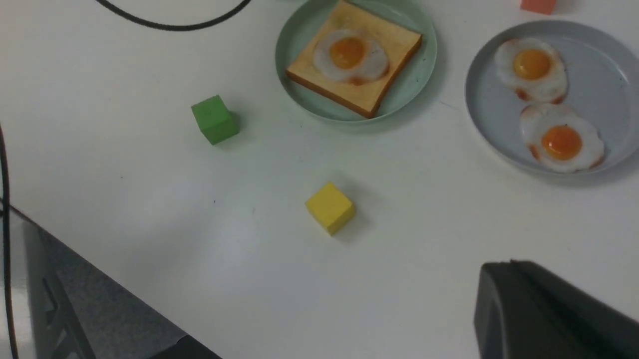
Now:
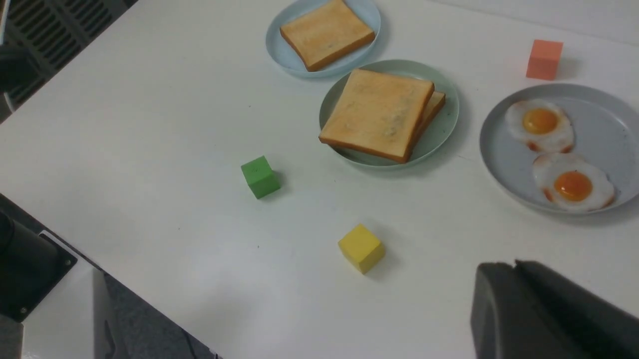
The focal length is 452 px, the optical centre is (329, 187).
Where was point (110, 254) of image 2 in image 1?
[42, 206]
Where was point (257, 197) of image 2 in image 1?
[212, 143]
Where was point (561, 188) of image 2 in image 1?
[548, 144]
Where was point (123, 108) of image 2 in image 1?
[46, 26]
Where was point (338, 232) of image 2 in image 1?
[304, 187]
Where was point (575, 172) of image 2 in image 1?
[565, 127]
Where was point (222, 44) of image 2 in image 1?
out of view
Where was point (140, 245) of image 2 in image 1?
[77, 196]
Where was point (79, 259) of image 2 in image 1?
[9, 211]
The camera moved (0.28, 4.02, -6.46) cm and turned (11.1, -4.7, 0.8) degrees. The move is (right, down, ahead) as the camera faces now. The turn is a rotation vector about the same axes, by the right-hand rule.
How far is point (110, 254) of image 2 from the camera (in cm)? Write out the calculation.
Same point in image 1: (42, 206)
Lens distortion: small
Corrected for the turn = (42, 206) rotated by (-11.1, 4.7, -0.8) degrees = (86, 296)
Shift in y = 296 - 254 = 42 px
Pixels from centre = 296 - 187 = 109 px
Depth = (focal length * move down - pixels from centre * move ahead) / shift = (452 * 4.02 - 109 * (-6.46)) / 42 = (1817.04 - (-704.14)) / 42 = 2521.18 / 42 = 60.0 cm
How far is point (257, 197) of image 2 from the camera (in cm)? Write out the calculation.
Same point in image 1: (212, 143)
Lens distortion: small
Corrected for the turn = (212, 143) rotated by (-11.1, 4.7, -0.8) degrees = (251, 232)
Shift in y = 232 - 197 = 35 px
Pixels from centre = 232 - 187 = 45 px
Depth = (focal length * move down - pixels from centre * move ahead) / shift = (452 * 4.02 - 45 * (-6.46)) / 35 = (1817.04 - (-290.7)) / 35 = 2107.74 / 35 = 60.2 cm
